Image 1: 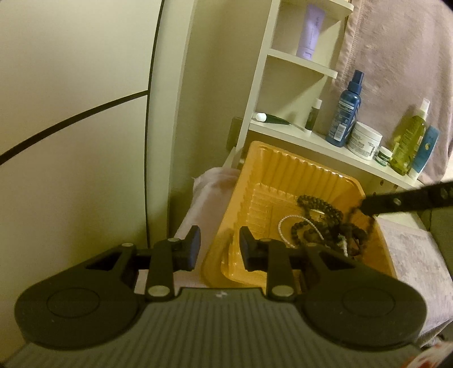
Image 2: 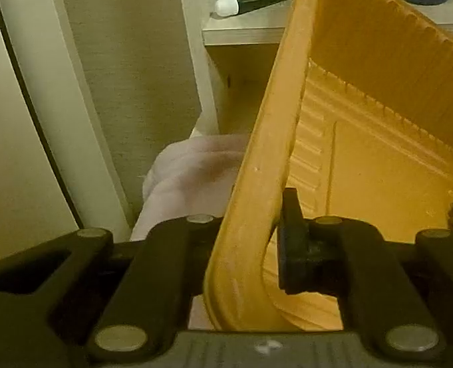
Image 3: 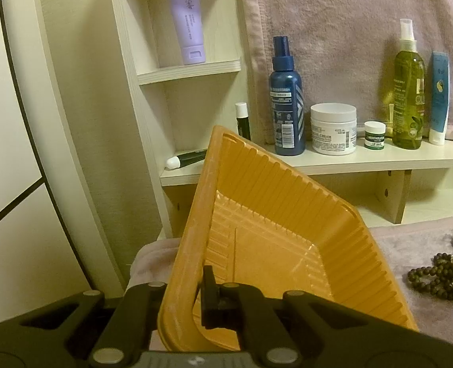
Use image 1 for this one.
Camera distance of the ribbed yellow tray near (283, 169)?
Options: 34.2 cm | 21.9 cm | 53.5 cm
34.2 cm
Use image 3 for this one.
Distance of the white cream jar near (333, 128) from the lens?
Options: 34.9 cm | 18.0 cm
34.9 cm
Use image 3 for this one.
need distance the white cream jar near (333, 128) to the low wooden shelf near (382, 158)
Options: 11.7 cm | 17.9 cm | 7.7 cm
7.7 cm
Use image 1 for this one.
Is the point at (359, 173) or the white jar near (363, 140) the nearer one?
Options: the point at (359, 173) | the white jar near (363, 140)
the white jar near (363, 140)
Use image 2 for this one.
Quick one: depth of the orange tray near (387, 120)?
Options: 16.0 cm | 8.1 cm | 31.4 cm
31.4 cm
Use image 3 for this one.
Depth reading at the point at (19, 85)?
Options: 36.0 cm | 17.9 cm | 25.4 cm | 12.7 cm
36.0 cm
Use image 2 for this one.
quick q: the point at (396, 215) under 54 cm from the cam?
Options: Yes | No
Yes
